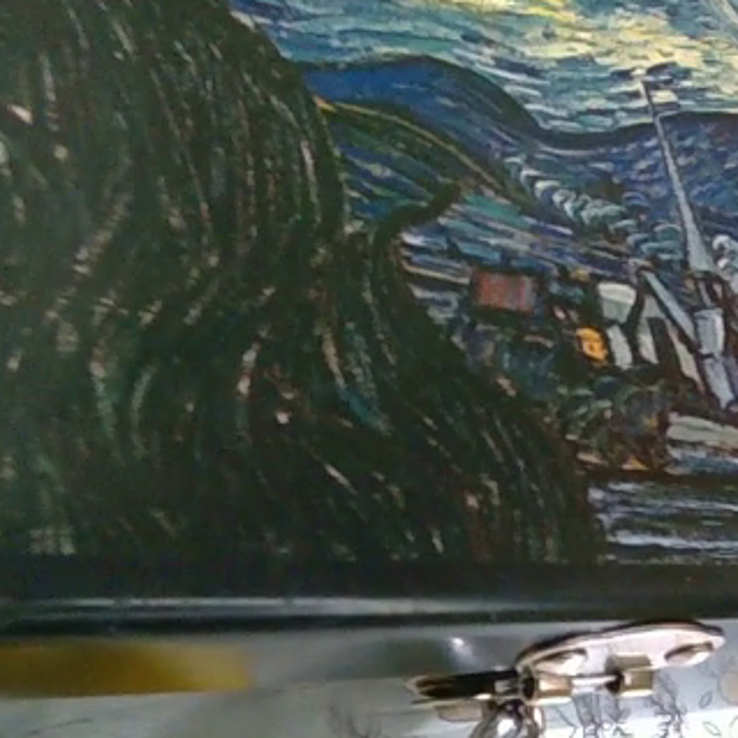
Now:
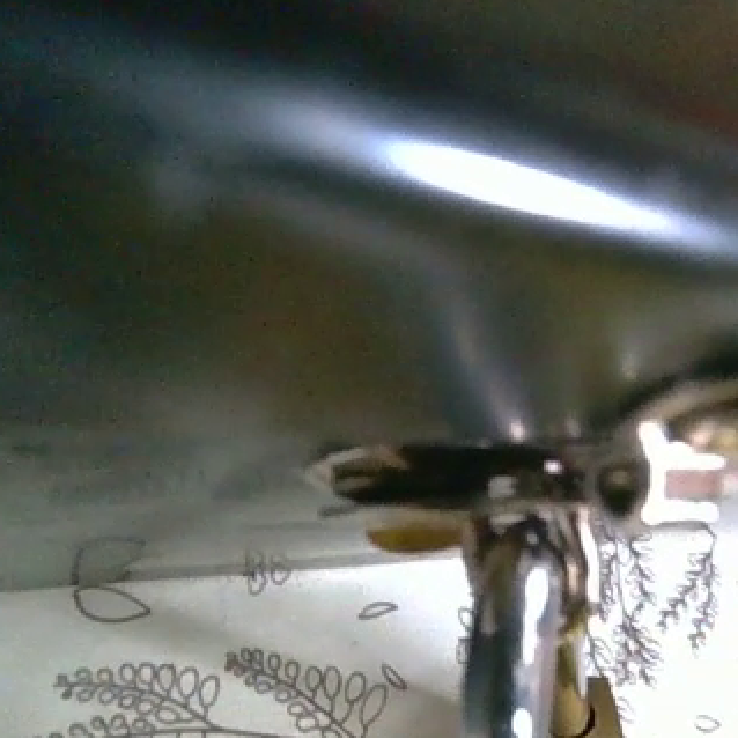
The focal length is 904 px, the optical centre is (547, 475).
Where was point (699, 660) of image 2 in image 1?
out of view
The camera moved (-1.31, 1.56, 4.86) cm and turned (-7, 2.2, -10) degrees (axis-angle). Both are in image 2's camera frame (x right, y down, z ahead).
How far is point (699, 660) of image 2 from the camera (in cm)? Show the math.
Match in image 1: out of view, so can't triangulate
Estimated depth ≈ 13.9 cm
